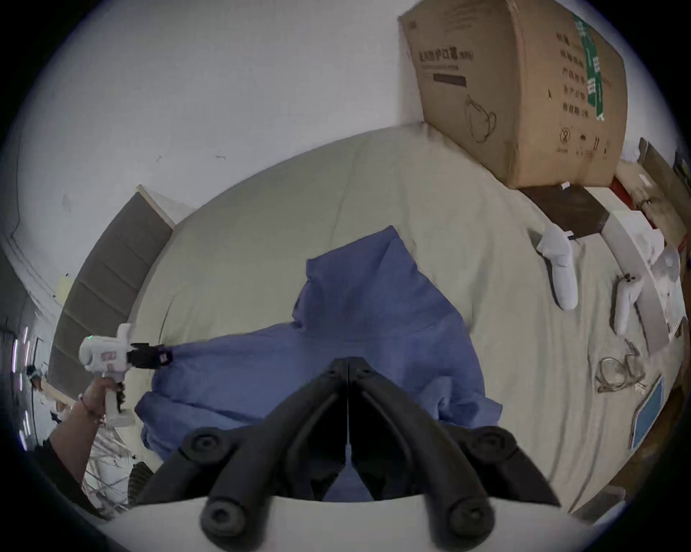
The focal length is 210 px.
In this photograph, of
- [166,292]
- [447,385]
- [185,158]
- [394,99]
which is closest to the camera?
[447,385]

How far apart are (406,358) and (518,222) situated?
0.304 m

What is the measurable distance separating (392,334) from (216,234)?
62.9cm

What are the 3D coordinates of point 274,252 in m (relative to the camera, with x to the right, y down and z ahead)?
(-0.147, -0.049, 0.409)

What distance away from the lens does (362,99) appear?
618 millimetres

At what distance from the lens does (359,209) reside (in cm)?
40.0

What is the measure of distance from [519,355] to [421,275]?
169 millimetres

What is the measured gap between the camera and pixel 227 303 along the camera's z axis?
0.370 meters

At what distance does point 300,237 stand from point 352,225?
110 millimetres

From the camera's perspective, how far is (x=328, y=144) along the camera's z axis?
0.744 meters

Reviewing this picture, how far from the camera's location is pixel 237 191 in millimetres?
780

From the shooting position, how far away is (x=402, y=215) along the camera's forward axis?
1.165ft

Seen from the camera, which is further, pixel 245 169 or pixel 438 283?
pixel 245 169

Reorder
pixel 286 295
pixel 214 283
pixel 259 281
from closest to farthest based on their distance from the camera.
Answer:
pixel 286 295 → pixel 259 281 → pixel 214 283

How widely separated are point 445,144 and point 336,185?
361 mm

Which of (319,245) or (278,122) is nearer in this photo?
(319,245)

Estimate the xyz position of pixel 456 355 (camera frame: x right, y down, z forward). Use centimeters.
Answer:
(12.6, 9.1, 20.0)

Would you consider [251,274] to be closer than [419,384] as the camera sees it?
No

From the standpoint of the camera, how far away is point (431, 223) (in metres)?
0.323

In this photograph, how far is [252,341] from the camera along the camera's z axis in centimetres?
30.1

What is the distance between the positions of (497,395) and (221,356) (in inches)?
15.99

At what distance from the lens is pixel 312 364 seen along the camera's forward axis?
0.835 feet

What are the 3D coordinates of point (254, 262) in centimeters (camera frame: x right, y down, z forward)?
(-19.6, -2.9, 41.4)
